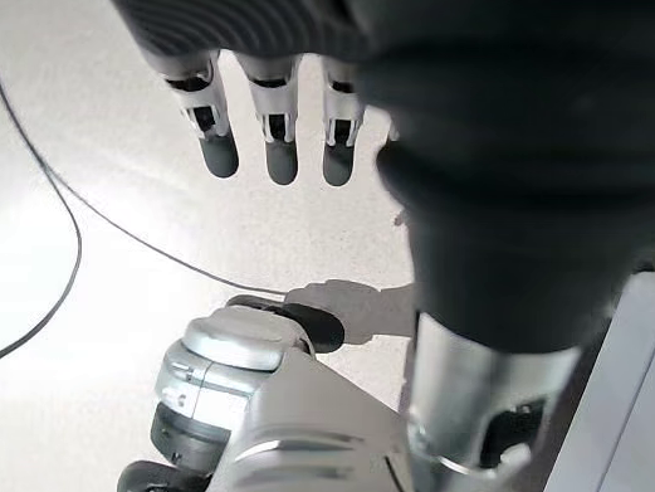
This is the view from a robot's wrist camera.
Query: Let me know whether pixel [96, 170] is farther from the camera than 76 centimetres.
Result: no
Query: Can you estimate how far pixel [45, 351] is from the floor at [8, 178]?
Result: 27.0 centimetres
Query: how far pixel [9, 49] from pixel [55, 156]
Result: 17.4 centimetres
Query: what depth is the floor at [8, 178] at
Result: 57.6 centimetres
